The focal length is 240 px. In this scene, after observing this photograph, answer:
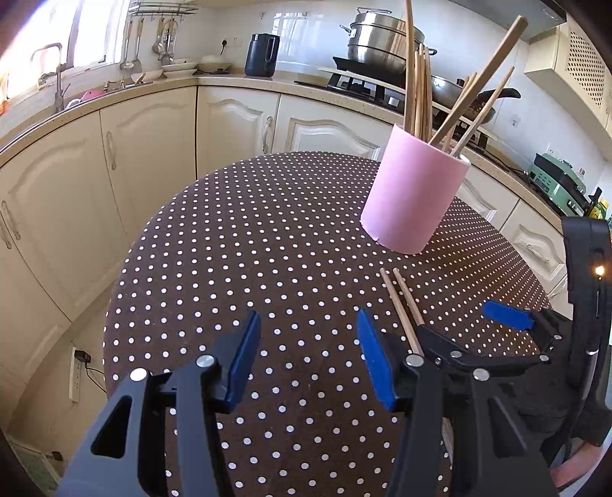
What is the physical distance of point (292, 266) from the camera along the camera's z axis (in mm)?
185

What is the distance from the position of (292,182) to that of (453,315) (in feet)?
0.769

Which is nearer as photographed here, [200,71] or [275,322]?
[275,322]

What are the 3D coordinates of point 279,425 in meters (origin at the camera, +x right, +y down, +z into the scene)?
(-0.015, 0.090, 0.101)

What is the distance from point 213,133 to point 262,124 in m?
0.259

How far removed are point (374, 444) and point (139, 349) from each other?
0.151 m

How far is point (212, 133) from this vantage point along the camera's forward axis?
2.714 feet

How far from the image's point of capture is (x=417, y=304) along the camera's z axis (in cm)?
18.3

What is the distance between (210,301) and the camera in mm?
147

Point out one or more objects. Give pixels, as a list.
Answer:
- stove [363, 84]
- dark kettle [262, 55]
- steel pot [378, 38]

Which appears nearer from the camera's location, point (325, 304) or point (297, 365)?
point (297, 365)

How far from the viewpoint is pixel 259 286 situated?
165 millimetres

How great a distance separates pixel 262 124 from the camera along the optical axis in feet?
2.370

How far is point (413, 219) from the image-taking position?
0.200m

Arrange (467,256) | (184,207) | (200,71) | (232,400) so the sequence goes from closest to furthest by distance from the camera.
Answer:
1. (232,400)
2. (184,207)
3. (467,256)
4. (200,71)

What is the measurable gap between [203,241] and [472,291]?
0.272m

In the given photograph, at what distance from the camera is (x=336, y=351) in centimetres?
14.1

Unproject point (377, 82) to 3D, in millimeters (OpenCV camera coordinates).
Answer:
(223, -562, 586)
